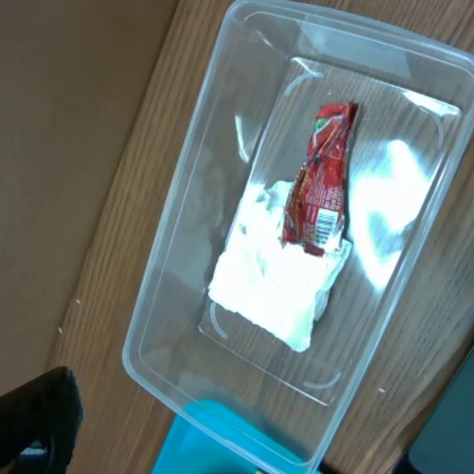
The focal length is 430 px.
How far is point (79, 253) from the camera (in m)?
0.494
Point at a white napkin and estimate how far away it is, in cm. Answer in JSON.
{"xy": [273, 281], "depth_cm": 40.2}
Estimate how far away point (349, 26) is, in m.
0.282
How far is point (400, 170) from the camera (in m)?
0.359
